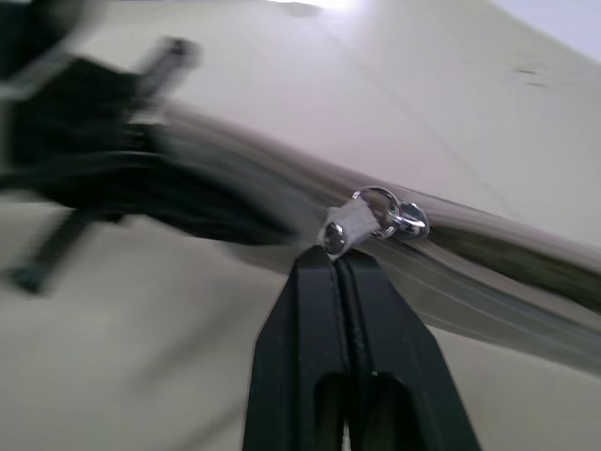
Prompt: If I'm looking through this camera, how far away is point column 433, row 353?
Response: 6.4 cm

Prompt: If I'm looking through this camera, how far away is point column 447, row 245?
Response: 9.7 cm

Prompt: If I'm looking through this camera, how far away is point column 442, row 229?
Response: 9.5 cm

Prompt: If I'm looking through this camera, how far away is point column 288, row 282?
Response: 7.7 cm

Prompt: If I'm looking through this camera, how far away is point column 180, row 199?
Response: 13.0 cm

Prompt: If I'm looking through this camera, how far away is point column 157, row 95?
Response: 13.7 cm

